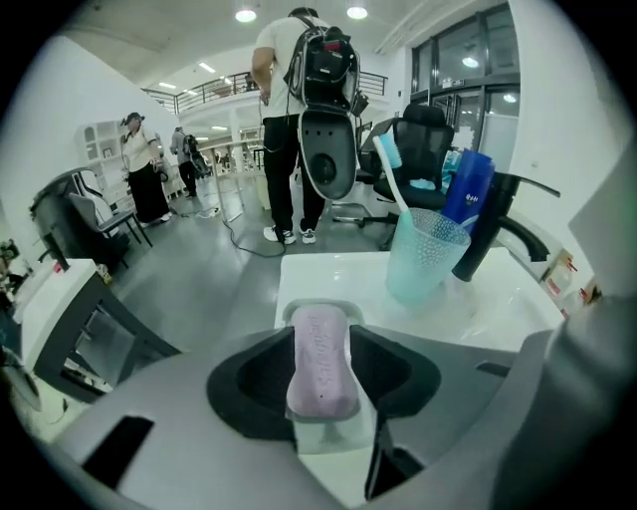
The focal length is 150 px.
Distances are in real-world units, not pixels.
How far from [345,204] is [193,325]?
5.926ft

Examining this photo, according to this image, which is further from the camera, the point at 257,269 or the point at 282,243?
the point at 282,243

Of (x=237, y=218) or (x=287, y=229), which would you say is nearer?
(x=287, y=229)

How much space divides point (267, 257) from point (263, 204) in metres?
0.88

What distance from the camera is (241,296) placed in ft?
2.50

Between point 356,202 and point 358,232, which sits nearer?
point 358,232

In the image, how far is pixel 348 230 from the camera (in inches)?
51.09

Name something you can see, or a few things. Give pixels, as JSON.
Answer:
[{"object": "white soap dish", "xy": [320, 308]}]

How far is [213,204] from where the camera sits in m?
1.88

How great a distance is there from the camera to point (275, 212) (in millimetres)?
1014

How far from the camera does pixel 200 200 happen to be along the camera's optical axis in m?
2.08

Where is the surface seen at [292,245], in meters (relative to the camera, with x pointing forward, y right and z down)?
(1.123, -0.209, -0.063)

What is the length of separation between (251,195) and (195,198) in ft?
4.16

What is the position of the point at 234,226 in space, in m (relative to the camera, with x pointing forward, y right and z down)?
(1.330, -0.825, -0.264)

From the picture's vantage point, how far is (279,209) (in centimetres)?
100.1

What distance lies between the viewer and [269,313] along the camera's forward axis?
697mm

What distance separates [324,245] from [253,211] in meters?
1.01

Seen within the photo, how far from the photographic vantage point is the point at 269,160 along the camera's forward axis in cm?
80.4
